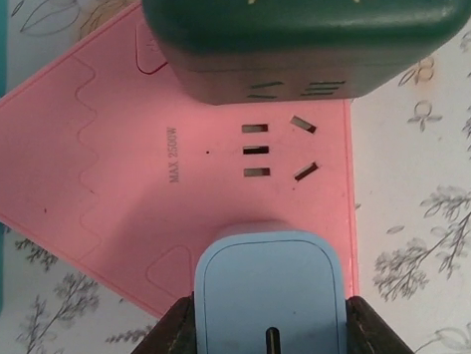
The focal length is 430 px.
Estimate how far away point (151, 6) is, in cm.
6.8
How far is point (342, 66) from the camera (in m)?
0.09
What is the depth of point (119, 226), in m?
0.12
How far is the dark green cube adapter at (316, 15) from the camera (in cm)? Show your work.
Actual size ~ 5.3 cm
Opposite edges: (145, 15), (470, 15)
Size in the image = 470 - 145 = 325 px
Depth = focal length * actual size / size in the image = 430 * 5.3 / 325 = 7.0 cm
